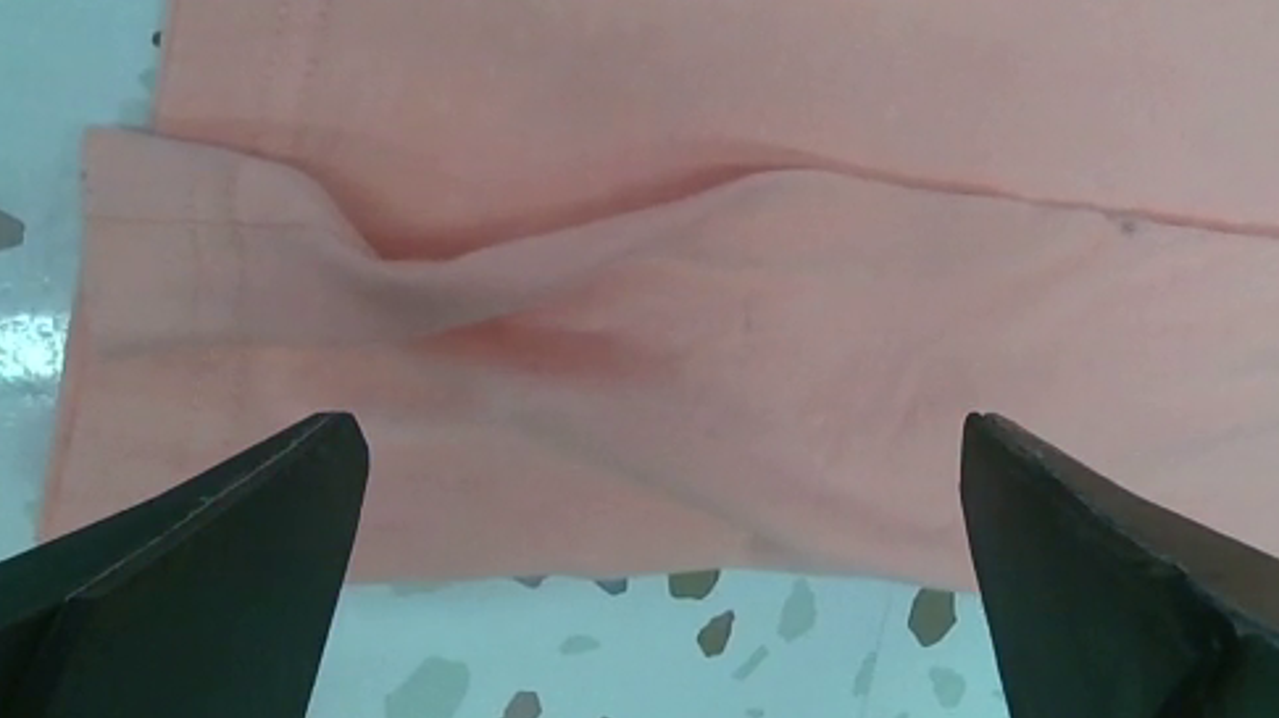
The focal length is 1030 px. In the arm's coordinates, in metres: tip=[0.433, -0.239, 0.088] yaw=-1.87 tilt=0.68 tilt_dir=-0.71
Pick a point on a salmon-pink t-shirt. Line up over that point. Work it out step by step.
Salmon-pink t-shirt: pixel (909, 19)
Spot straight below the gripper: (565, 304)
Gap right in the picture ~ 0.076 m
Gap up in the picture ~ 0.059 m
Picture right, in the arm's axes = (cos(yaw), sin(yaw)) = (cos(-1.87), sin(-1.87)) = (-0.295, -0.956)
Picture up, in the arm's axes = (-sin(yaw), cos(yaw)) = (0.956, -0.295)
Move = gap right * picture right + gap up * picture up = 0.076 * (-0.295, -0.956) + 0.059 * (0.956, -0.295) = (0.034, -0.090) m
New position = tip + move = (0.433, -0.239) + (0.034, -0.090) = (0.467, -0.329) m
Length of the move = sqrt(0.034**2 + (-0.090)**2) = 0.096 m
Lined up already (within 0.02 m)? 0.096 >= 0.02, so no
